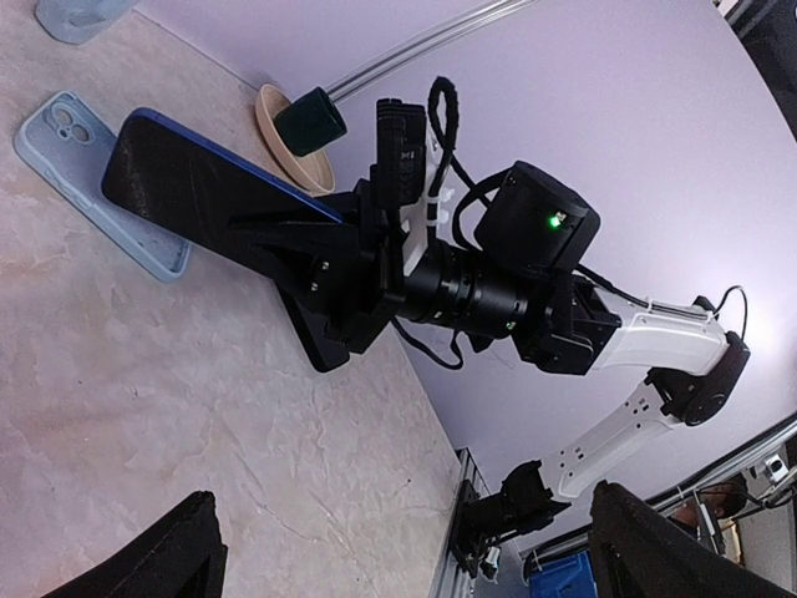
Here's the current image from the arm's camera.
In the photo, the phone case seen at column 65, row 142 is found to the left of the gripper.
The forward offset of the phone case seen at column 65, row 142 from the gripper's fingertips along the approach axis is 7.1 in.
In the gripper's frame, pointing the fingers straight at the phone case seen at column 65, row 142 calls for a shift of 8.7 in left and 3.3 in up.
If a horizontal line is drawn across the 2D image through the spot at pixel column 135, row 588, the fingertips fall above it.
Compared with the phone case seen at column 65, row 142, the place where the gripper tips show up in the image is lower.
